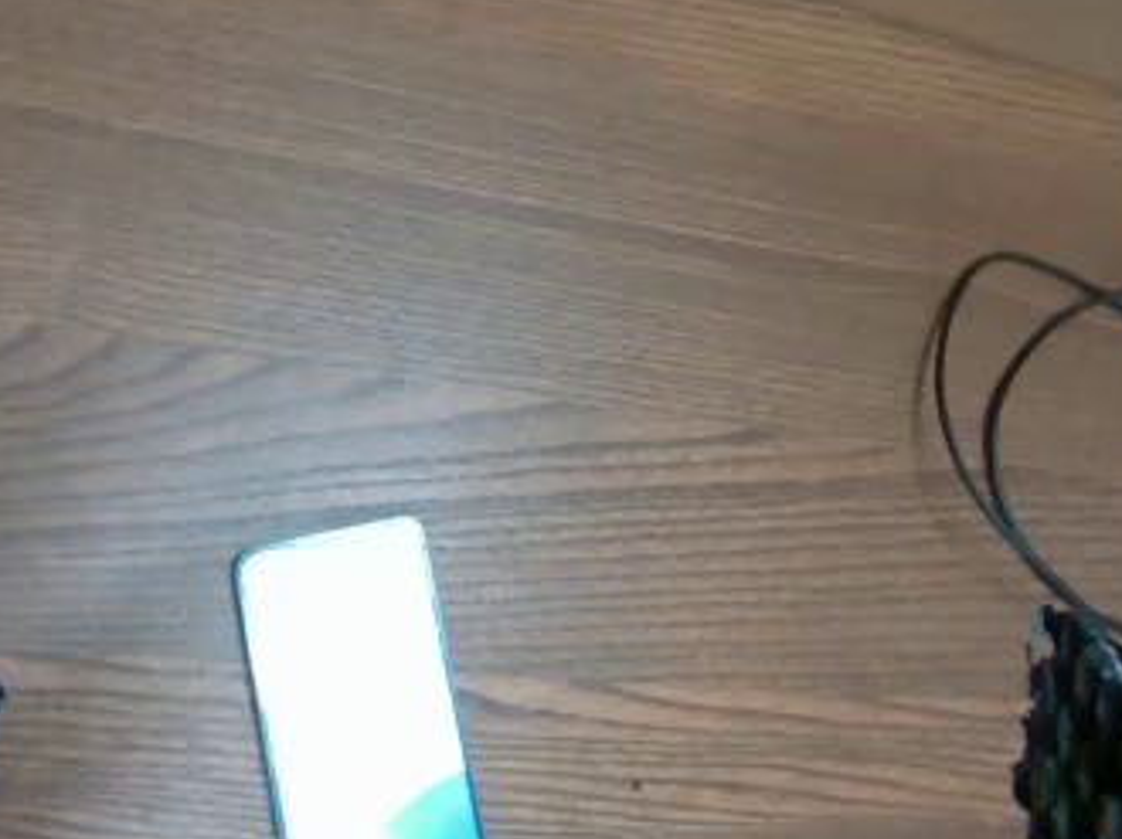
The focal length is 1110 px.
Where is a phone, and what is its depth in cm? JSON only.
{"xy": [345, 630], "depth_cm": 42.9}
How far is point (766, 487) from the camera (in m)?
0.53
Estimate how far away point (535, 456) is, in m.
0.49
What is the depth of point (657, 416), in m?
0.52
